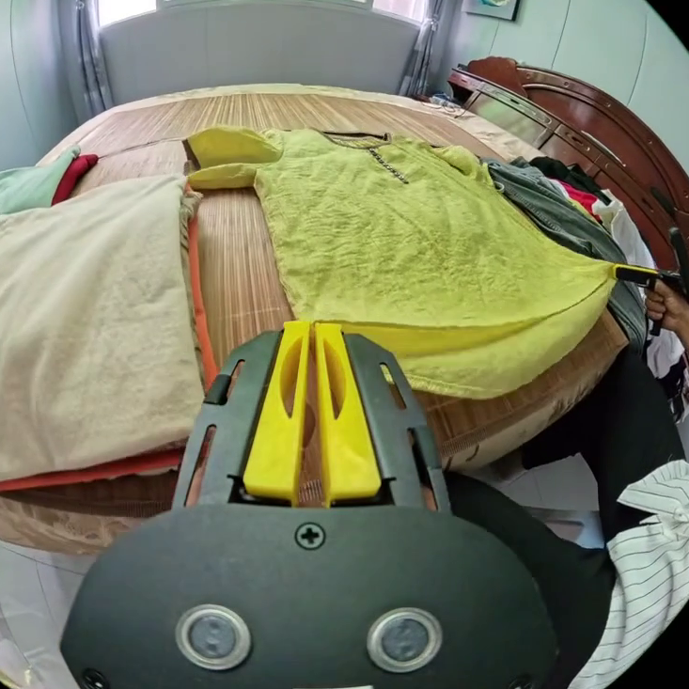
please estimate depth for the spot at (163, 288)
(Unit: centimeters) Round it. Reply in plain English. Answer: The spot at (163, 288) is at a depth of 18 cm.
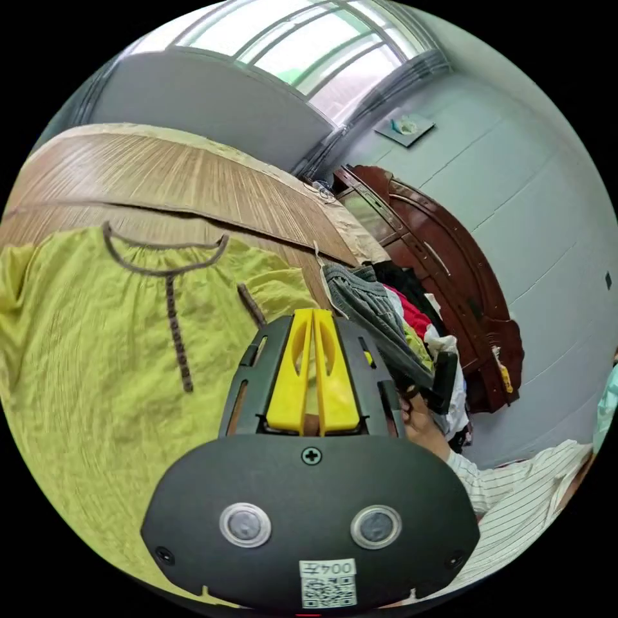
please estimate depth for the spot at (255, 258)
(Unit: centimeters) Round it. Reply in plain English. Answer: The spot at (255, 258) is at a depth of 39 cm.
